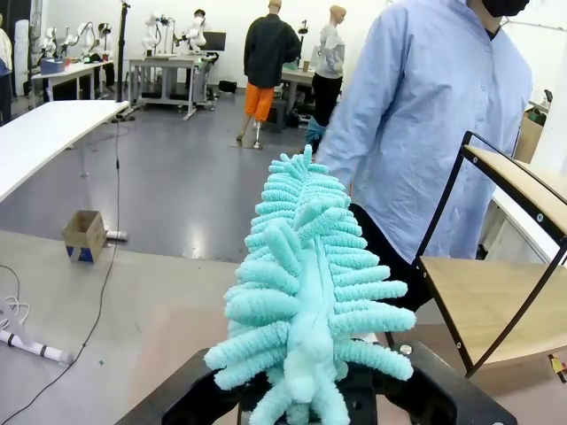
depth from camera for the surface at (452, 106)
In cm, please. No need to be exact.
55 cm
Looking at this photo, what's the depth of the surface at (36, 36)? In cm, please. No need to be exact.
398 cm
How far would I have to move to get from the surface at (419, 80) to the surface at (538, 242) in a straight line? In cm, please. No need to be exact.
85 cm
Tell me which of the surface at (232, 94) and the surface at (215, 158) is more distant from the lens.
the surface at (232, 94)
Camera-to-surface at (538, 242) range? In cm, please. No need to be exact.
92 cm
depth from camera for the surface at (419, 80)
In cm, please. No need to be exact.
55 cm
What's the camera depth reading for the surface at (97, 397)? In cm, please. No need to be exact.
103 cm
